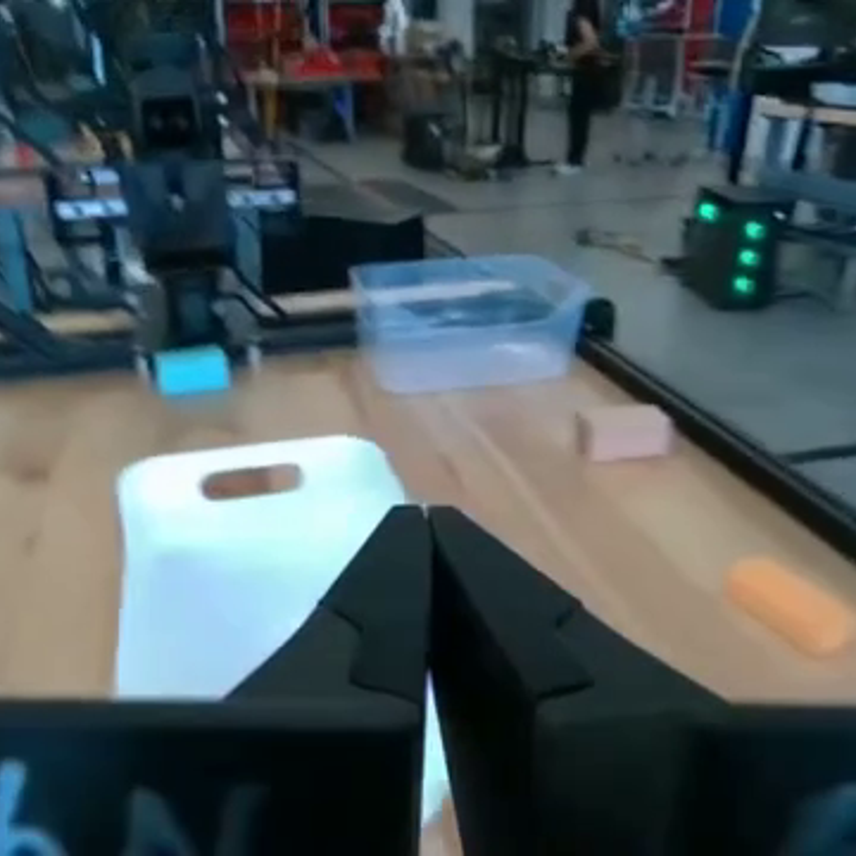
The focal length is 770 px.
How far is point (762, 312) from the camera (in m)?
3.607
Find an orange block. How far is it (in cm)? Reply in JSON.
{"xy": [771, 593], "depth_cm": 41.6}
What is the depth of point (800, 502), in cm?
49.6
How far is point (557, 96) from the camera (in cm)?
549.8
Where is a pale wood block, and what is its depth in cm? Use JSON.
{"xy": [624, 431], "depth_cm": 57.3}
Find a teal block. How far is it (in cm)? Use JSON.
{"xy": [191, 372], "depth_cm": 70.9}
